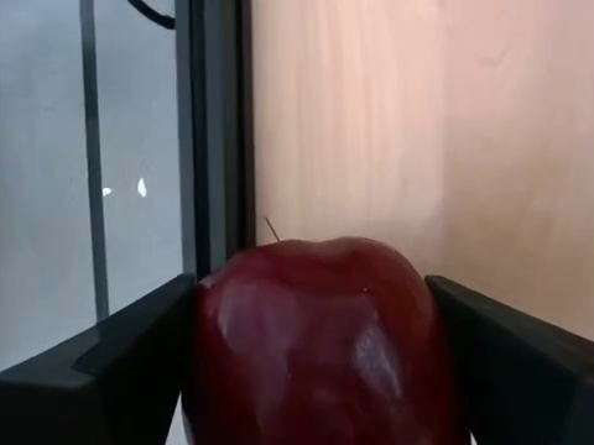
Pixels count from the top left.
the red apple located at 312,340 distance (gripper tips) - 1.4 in
